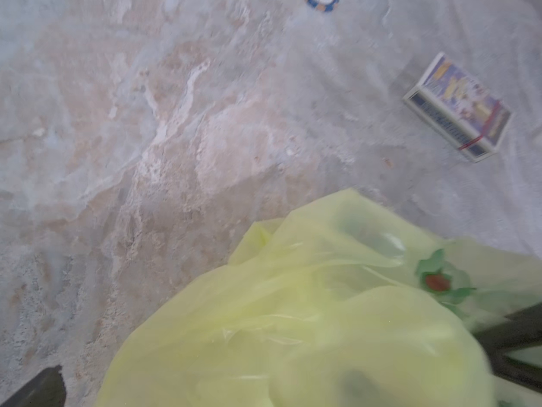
### Need to know if the spot at pixel x=298, y=118 is further from the camera than the spot at pixel x=32, y=350.
Yes.

### Depth to the spot at pixel x=104, y=272, please.
0.158 meters.

### In this picture, how far from the camera is the spot at pixel x=406, y=171?
0.277 meters.

### Give an estimate of the distance between the spot at pixel x=32, y=78 and the spot at pixel x=298, y=118.
0.204 meters.

### Let me know whether the spot at pixel x=32, y=78 is farther from the camera than 0.1 meters.
Yes.

### Compute the norm of the vector from the spot at pixel x=216, y=42 to the spot at pixel x=406, y=171.
0.190 meters.

### Let me check the distance from the spot at pixel x=32, y=350 to the spot at pixel x=66, y=304.
0.027 meters.

### Tell me the distance from the viewpoint to the spot at pixel x=216, y=42.
0.245 meters.

